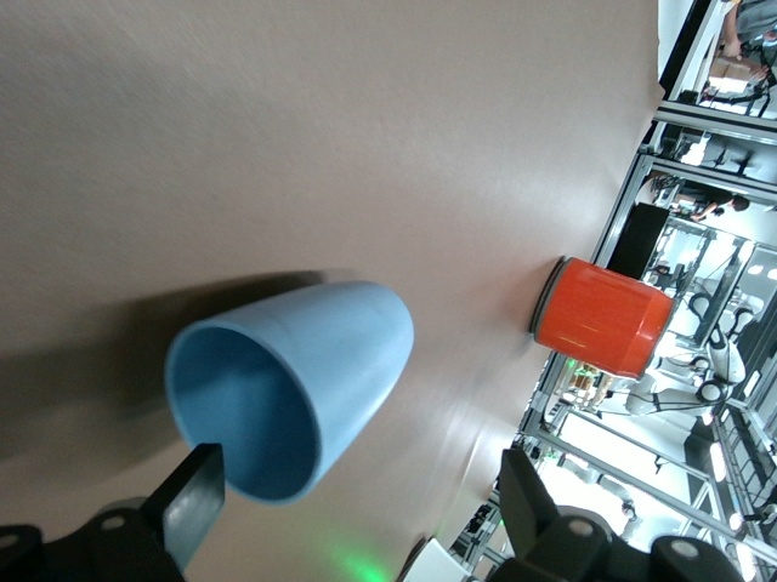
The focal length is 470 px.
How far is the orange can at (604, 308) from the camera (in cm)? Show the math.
True span ≈ 16.8 cm
Edges: (583, 361), (618, 274)
Apparent span = sqrt((618 - 583)^2 + (361 - 274)^2) = 94 px
Distance from the camera = focal length * true span / apparent span = 470 * 16.8 / 94 = 84.0 cm
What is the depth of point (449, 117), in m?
0.31
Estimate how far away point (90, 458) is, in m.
0.17
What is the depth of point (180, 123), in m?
0.15
